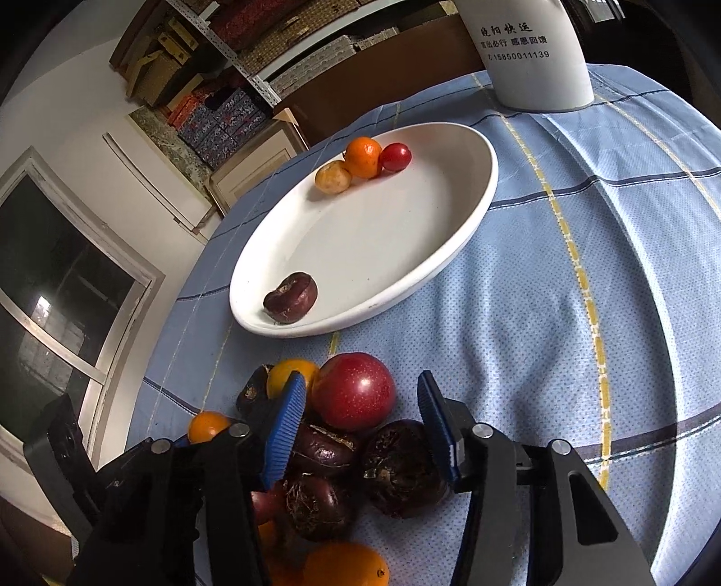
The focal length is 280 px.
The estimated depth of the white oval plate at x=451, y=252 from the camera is 125 mm.
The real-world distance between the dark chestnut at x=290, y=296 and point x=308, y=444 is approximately 104 mm.
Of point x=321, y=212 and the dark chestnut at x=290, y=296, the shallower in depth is the dark chestnut at x=290, y=296.
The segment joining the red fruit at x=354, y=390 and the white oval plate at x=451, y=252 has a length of 77 mm.
